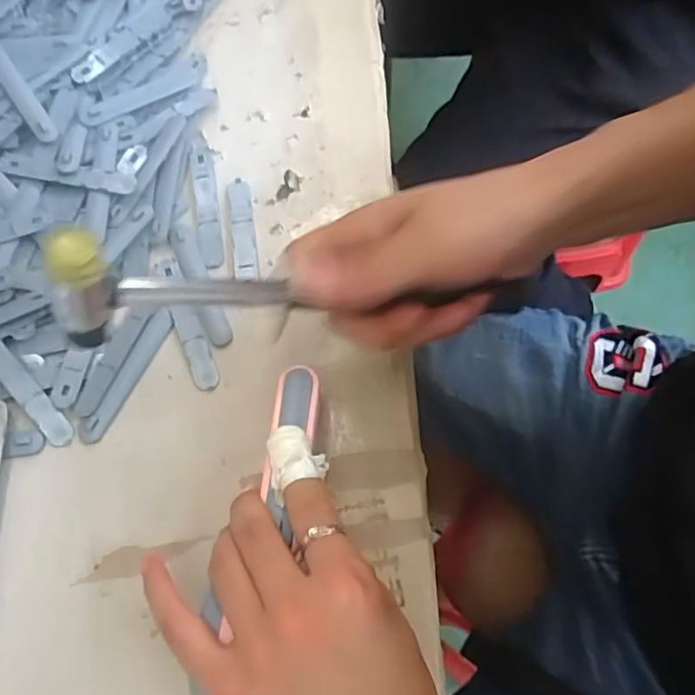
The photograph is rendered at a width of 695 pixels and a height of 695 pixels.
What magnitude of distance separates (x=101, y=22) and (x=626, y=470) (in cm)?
51.7

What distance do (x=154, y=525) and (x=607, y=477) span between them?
0.334m

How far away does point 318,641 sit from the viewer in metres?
0.211

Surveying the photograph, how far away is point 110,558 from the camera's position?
30.8 centimetres

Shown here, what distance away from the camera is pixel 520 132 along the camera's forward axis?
0.659 m

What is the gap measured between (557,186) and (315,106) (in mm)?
221

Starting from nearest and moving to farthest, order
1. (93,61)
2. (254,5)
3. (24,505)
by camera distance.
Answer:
(24,505) < (93,61) < (254,5)

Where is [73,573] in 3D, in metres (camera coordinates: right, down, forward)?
(-0.152, 0.126, 0.303)

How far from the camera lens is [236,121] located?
434 millimetres

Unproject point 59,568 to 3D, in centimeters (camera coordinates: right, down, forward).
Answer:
(-16.1, 12.3, 30.4)

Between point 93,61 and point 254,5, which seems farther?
point 254,5

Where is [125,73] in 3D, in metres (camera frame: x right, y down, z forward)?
(-0.165, -0.201, 0.428)

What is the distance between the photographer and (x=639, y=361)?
495mm

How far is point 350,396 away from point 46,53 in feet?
1.102

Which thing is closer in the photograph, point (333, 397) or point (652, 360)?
point (333, 397)

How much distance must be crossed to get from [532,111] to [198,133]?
410 millimetres

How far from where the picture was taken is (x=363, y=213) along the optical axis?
0.291 m

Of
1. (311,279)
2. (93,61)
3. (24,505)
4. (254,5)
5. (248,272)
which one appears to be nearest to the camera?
(311,279)

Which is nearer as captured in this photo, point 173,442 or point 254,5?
point 173,442

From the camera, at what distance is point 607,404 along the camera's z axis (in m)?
0.478

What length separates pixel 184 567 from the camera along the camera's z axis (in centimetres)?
30.8

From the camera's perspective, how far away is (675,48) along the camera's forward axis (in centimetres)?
66.1

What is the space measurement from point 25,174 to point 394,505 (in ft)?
1.054
